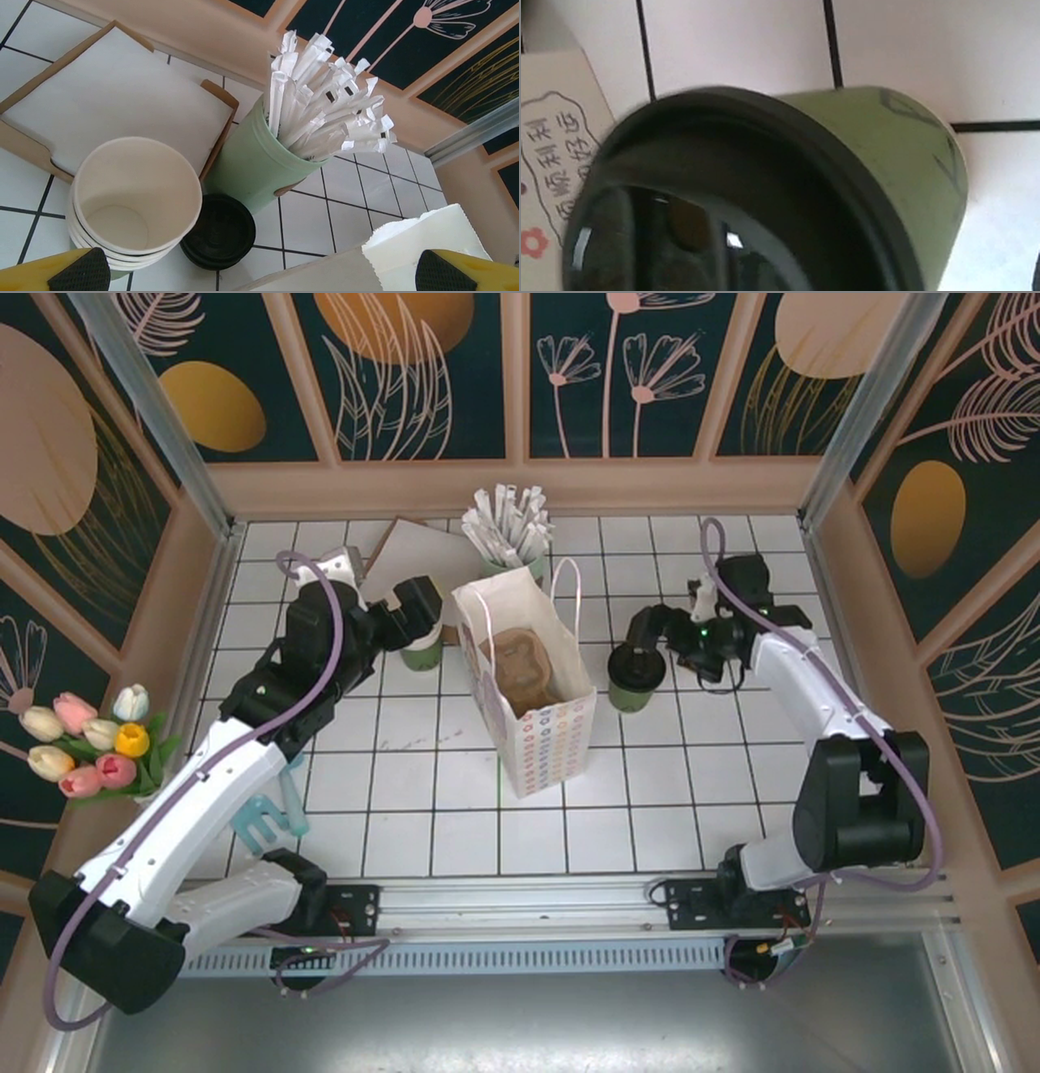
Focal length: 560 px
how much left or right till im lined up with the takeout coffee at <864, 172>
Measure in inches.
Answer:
0.8 right
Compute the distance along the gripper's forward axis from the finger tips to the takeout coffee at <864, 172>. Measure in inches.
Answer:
0.8
